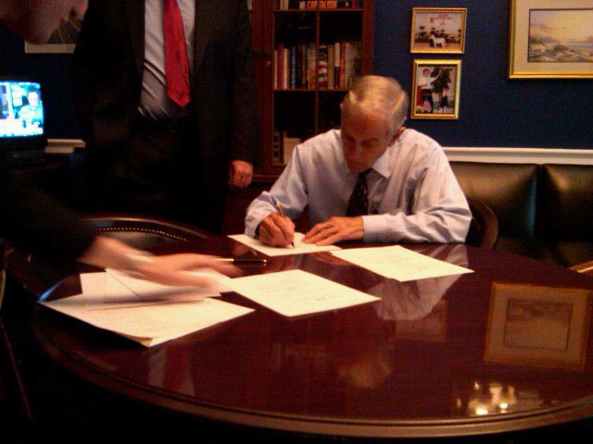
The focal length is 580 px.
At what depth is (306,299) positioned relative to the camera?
103 centimetres

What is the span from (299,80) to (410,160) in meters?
1.48

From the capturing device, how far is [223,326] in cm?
88

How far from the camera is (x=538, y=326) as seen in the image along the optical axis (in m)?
0.90

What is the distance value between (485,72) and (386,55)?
0.59m

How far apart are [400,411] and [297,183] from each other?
1.48 m

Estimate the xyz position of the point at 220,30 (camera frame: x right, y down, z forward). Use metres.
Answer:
(-0.30, -0.75, 2.27)

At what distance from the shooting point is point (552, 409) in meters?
0.63

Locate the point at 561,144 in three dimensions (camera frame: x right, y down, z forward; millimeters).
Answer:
(1572, -460, 3455)

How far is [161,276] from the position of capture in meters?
0.90

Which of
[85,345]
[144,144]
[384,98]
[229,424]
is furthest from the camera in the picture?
[144,144]

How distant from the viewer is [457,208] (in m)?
1.72

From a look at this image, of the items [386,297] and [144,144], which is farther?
[144,144]

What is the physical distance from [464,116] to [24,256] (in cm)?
280

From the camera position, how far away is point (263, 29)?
3.15 meters

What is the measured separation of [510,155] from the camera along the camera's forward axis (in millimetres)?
3500

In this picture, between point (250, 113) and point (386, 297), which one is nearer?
point (386, 297)

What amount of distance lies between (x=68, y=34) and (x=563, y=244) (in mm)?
3212

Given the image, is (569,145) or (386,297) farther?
(569,145)

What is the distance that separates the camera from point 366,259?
1.37 meters

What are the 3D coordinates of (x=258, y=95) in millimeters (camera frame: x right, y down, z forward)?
(-214, -705, 3242)

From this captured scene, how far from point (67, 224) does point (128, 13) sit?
5.25 feet

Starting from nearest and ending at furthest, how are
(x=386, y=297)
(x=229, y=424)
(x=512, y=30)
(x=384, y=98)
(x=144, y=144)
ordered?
(x=229, y=424) → (x=386, y=297) → (x=384, y=98) → (x=144, y=144) → (x=512, y=30)
